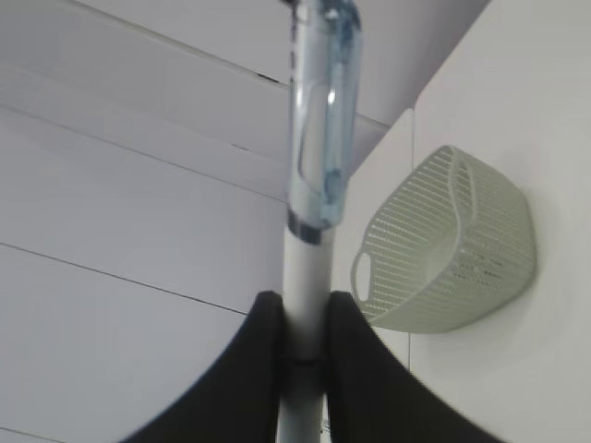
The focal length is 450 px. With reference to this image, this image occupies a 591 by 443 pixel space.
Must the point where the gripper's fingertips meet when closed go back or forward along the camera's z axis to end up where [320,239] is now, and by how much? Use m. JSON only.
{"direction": "back", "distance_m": 0.024}

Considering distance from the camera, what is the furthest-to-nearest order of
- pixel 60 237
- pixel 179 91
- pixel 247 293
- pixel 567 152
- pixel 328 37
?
pixel 247 293, pixel 60 237, pixel 179 91, pixel 567 152, pixel 328 37

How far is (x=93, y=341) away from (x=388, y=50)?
87.7 centimetres

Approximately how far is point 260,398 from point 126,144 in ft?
4.22

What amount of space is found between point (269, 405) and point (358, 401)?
0.02m

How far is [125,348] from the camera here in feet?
3.44

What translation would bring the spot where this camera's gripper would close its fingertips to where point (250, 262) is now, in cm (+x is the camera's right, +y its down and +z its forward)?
(-12.9, 12.5, 114.6)

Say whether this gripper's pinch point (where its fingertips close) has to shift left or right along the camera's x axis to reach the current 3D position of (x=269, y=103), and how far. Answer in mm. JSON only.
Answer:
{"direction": "left", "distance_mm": 61}

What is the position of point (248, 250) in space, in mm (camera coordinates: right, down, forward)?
(-133, 125, 1280)

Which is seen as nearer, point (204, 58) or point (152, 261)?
point (204, 58)

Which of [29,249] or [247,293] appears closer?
[29,249]

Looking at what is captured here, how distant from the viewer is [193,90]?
1008 millimetres

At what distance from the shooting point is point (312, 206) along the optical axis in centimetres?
9.4

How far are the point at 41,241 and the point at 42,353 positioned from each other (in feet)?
0.85

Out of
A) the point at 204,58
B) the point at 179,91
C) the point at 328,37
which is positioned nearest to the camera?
the point at 328,37

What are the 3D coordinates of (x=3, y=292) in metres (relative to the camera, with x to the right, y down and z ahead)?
(-0.648, 0.190, 1.015)

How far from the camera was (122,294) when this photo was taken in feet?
3.59

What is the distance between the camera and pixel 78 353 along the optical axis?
39.81 inches

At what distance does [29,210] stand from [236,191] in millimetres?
532

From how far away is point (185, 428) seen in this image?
0.06 metres

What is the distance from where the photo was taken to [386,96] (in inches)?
34.94

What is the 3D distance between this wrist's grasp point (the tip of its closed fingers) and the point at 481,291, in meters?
0.34

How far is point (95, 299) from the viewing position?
3.509 feet

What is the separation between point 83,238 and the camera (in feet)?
3.68

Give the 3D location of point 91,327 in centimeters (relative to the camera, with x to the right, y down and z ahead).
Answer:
(-46.4, 27.5, 104.2)

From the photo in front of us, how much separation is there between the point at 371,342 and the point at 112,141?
1.30m

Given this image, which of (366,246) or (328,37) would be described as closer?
(328,37)
